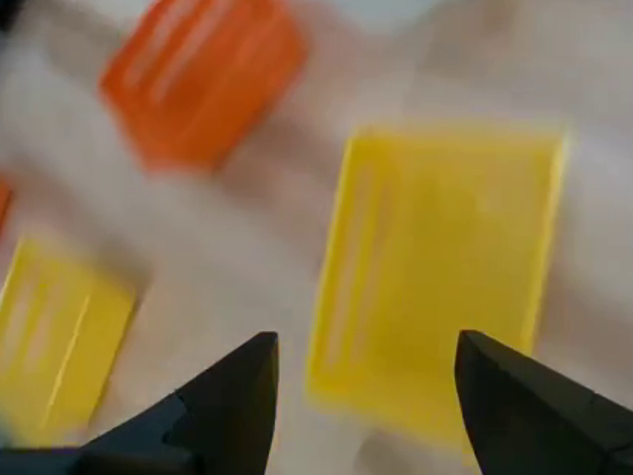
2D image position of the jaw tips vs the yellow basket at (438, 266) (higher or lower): lower
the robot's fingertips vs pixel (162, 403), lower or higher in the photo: higher
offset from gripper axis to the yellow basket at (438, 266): right by 60 mm, down by 48 mm
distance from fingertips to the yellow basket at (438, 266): 204 mm
